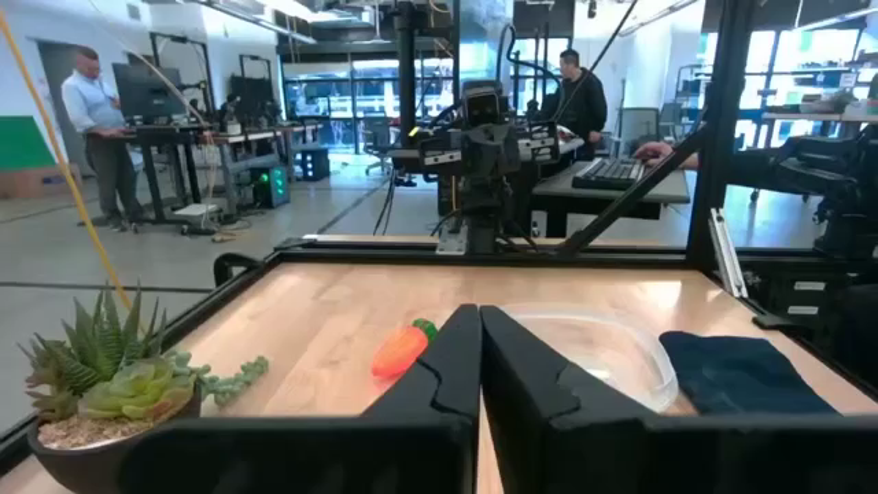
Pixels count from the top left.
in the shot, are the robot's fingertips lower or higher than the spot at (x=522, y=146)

The robot's fingertips are lower in the shot.

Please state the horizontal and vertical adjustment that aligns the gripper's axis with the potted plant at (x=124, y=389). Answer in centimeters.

You'd move 23.1 cm left and 13.8 cm down.

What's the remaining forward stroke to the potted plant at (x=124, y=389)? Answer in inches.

Still 6.2 in.

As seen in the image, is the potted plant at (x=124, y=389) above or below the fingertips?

In the image, the potted plant at (x=124, y=389) is below the fingertips.

